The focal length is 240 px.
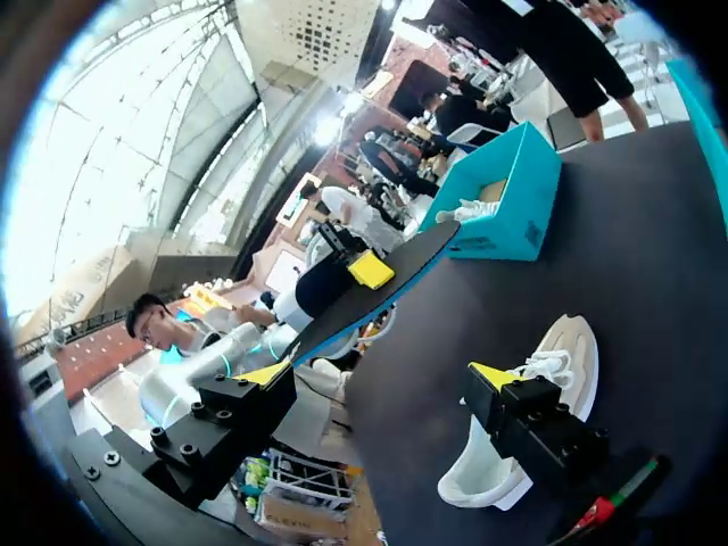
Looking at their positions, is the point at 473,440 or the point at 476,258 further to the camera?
the point at 476,258

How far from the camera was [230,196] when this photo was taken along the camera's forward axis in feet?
16.119

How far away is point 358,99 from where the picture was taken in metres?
4.872

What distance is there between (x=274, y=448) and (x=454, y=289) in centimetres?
211.6

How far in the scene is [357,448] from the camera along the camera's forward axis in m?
0.585

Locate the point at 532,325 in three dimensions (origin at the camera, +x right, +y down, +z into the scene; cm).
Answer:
(26.2, 7.9, 34.7)

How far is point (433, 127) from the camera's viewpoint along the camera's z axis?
2.432 metres

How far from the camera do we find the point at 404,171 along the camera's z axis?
2.891 m

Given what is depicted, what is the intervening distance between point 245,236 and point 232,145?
8.305 feet

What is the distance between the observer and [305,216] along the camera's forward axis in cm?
565.9

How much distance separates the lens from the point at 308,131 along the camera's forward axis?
523.9 centimetres

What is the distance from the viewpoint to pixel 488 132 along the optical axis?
156.5 cm

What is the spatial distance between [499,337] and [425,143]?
5233mm

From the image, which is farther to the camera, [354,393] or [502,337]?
[354,393]

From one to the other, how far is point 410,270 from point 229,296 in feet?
20.542

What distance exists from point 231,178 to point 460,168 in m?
5.982

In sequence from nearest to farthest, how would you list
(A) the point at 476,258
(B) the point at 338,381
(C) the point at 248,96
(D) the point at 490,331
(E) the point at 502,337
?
(E) the point at 502,337
(D) the point at 490,331
(A) the point at 476,258
(B) the point at 338,381
(C) the point at 248,96

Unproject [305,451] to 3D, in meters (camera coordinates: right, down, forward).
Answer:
(-0.323, 0.735, 0.800)

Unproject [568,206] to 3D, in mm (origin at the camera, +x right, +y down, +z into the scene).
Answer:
(389, -153, 367)

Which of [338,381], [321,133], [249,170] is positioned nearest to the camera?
[338,381]

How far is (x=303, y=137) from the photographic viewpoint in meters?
5.243

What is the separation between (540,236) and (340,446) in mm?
1054

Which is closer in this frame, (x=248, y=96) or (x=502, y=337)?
(x=502, y=337)
